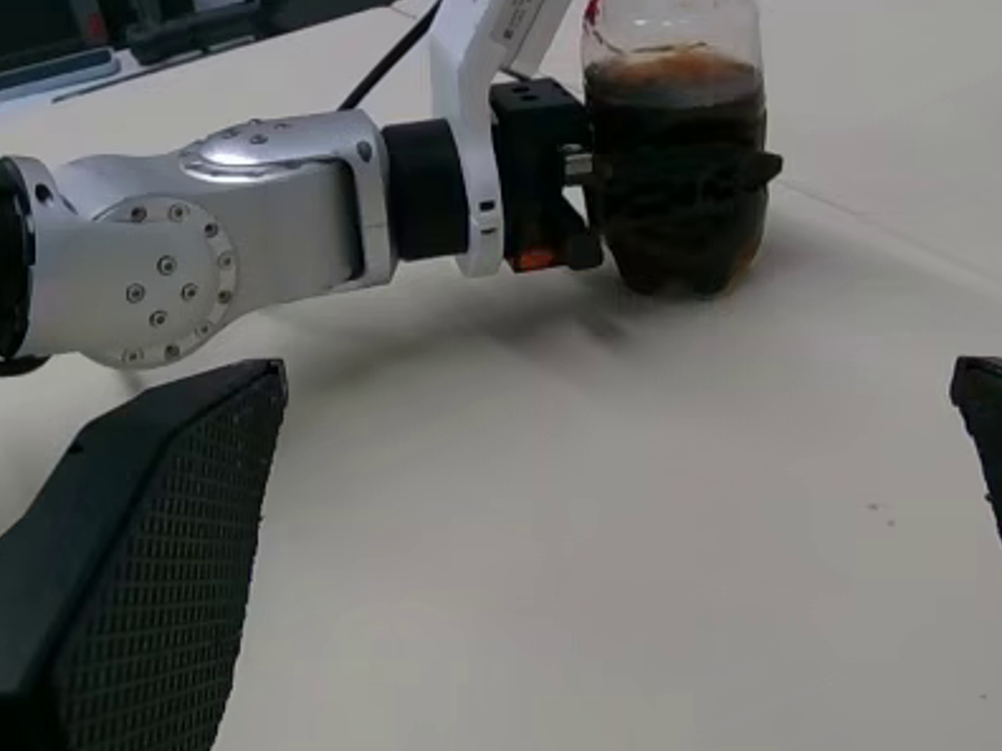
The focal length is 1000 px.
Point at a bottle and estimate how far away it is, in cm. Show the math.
Position in the image: (669, 29)
Endpoints: (586, 75), (760, 60)
Size in pixels = sqrt((760 - 586)^2 + (75 - 60)^2) = 175 px
Actual size ≈ 6.0 cm
Distance = focal length * actual size / size in pixels = 1000 * 6.0 / 175 = 34.3 cm
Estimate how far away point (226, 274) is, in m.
0.301
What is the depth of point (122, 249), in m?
0.280
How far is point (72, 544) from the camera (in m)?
0.064
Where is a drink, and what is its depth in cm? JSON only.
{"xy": [679, 231], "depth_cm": 35.3}
